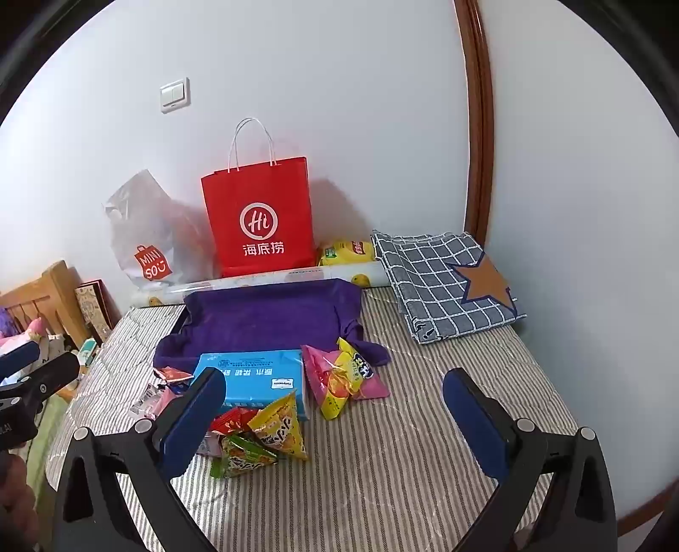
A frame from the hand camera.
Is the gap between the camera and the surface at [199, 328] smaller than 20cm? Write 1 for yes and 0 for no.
0
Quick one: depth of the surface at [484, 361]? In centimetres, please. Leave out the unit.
37.6
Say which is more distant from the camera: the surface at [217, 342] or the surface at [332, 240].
surface at [332, 240]
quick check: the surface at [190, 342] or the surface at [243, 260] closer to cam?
surface at [190, 342]
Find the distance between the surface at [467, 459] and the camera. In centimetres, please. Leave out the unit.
24.3
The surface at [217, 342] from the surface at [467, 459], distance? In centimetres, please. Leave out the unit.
43.9
